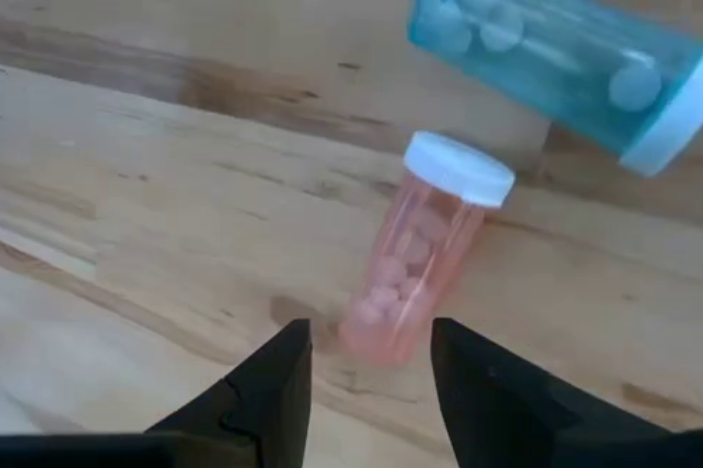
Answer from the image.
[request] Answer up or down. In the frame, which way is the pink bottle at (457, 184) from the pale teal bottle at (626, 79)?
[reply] Down
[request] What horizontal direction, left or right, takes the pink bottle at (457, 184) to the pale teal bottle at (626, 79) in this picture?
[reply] Right
